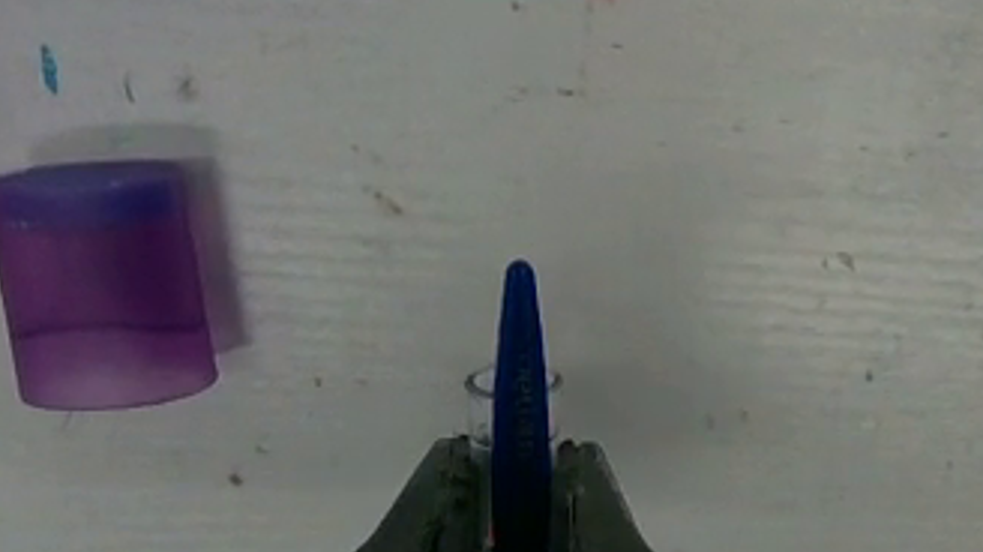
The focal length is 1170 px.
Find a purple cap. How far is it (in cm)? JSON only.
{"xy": [94, 253], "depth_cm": 14.9}
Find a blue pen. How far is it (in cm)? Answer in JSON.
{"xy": [519, 409], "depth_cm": 13.7}
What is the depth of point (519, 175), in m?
0.158
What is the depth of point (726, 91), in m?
0.154
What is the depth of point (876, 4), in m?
0.150
